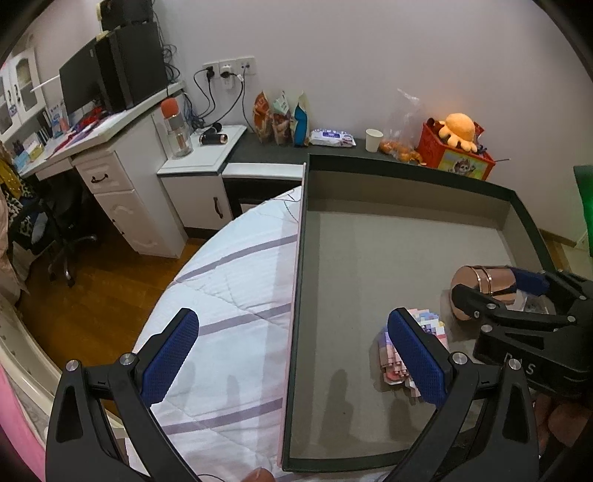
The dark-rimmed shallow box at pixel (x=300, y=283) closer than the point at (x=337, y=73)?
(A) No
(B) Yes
B
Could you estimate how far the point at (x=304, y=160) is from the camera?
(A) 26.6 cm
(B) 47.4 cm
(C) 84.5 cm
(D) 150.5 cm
C
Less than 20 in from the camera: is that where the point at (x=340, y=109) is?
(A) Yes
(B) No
B
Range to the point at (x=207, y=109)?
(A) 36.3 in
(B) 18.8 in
A
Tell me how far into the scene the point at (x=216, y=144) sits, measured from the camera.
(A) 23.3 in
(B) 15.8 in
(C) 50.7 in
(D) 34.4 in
D
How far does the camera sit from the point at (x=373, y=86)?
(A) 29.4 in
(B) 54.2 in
A
